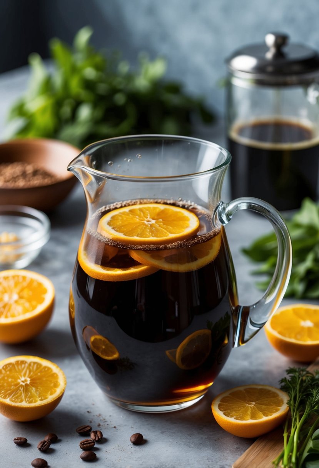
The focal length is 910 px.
### Does the glass pitcher sit beyond the 0.28 m mark from the camera? Return JSON.
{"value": true}

### how far away is the orange slice near [148, 223] from the camera in this shot
Give it in meters. Return JSON.
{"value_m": 0.639}

### Please identify which of point [190, 220] and point [64, 264] is nearest the camera. Return JSON.
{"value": "point [190, 220]"}

### Distance from camera: which is greater, the pitcher handle near [280, 273] or point [62, 298]? Return JSON.
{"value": "point [62, 298]"}

### Range to point [126, 295], in meters? Return JSON.
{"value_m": 0.623}

### From the orange slice near [148, 223], how far is point [64, 264], in meters? Return JSON.
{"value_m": 0.297}

